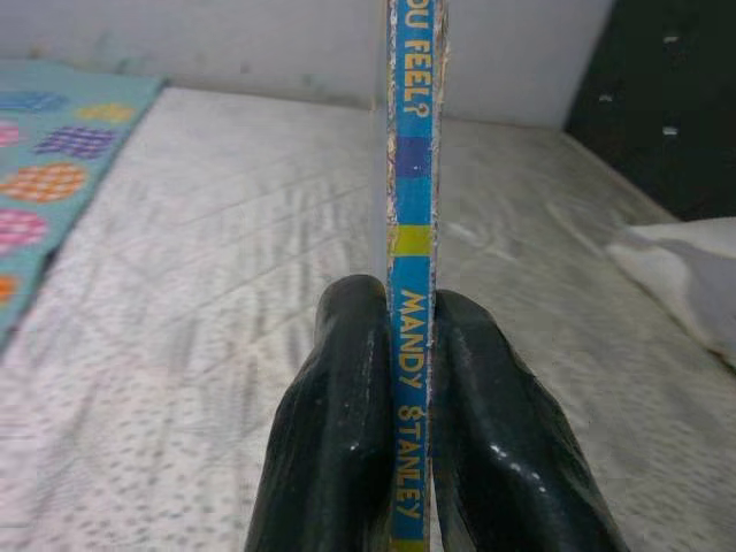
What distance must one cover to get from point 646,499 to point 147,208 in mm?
820

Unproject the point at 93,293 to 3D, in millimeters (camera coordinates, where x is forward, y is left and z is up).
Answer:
(615, 371, -24)

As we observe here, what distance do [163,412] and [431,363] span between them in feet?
1.627

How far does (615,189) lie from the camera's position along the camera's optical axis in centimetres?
123.4

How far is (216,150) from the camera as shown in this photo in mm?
1008

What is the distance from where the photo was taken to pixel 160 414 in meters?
0.492

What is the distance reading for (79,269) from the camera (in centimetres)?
64.7

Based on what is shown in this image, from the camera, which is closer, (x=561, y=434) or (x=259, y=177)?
(x=561, y=434)

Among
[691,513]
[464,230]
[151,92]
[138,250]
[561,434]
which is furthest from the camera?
[151,92]

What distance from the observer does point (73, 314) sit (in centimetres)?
58.1

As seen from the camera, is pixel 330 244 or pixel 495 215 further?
pixel 495 215

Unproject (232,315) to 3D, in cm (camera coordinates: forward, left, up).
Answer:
(62.5, 18.9, -5.3)

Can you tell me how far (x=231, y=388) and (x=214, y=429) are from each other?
0.181ft

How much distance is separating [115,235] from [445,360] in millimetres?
772

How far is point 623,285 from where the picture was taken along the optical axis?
866mm

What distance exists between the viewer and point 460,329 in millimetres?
73

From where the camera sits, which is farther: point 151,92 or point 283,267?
point 151,92

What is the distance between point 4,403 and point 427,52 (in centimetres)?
58.0

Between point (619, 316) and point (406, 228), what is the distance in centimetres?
82.0

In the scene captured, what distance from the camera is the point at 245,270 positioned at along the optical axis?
70.2 centimetres

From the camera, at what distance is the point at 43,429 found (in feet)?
1.510

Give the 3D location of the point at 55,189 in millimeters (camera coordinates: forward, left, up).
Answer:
(787, 540, 147)

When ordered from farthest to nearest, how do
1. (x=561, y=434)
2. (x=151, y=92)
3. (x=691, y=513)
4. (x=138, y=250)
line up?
(x=151, y=92), (x=138, y=250), (x=691, y=513), (x=561, y=434)
